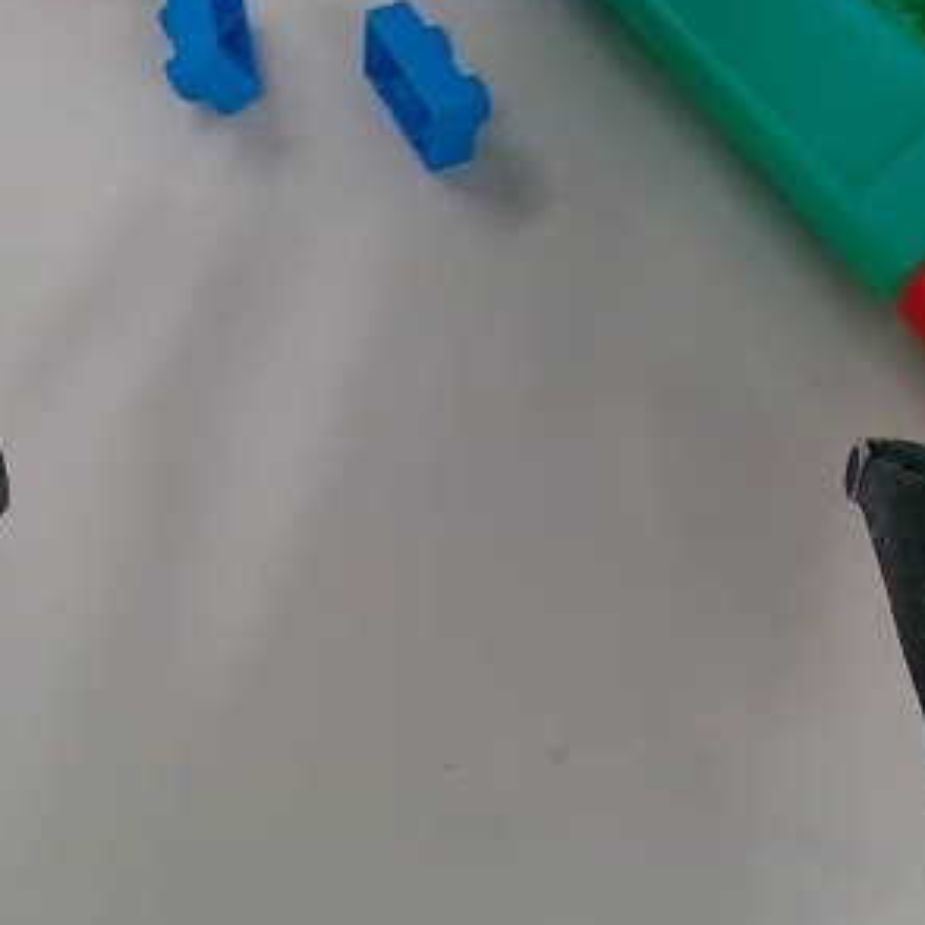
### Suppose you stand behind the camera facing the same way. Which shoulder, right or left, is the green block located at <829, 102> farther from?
left

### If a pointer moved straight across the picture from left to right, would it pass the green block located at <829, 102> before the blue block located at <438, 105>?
no

